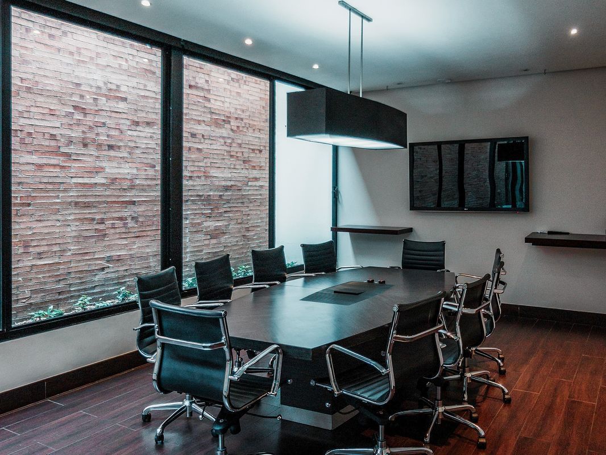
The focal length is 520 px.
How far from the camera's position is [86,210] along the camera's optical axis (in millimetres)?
4500

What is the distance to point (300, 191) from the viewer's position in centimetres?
749

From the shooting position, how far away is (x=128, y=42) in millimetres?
4879

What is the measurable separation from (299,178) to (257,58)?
6.40 ft

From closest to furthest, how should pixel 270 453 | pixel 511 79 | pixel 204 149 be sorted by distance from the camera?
1. pixel 270 453
2. pixel 204 149
3. pixel 511 79

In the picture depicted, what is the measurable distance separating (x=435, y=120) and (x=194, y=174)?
12.2 ft

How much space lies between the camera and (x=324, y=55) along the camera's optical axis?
593 centimetres

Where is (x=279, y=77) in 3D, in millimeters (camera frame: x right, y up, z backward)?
(-307, 1951, -6785)

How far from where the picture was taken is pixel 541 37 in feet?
16.9

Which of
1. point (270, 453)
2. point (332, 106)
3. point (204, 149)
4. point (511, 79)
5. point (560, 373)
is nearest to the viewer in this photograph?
point (270, 453)

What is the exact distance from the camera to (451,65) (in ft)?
20.7

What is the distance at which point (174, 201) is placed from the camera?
17.4 feet

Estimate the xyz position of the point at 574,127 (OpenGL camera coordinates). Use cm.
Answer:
(339, 125, -652)

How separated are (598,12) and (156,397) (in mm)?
4899

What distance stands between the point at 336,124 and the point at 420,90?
4.01 meters

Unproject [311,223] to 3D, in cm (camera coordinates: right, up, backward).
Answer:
(13, 6, -783)

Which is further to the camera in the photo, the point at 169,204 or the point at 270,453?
the point at 169,204

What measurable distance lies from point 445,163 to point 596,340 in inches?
115

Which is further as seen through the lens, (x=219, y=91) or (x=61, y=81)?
(x=219, y=91)

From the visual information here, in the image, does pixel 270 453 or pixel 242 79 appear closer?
pixel 270 453

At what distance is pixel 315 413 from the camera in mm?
3594

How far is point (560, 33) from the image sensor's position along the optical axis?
5023 millimetres

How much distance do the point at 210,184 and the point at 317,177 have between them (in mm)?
2491
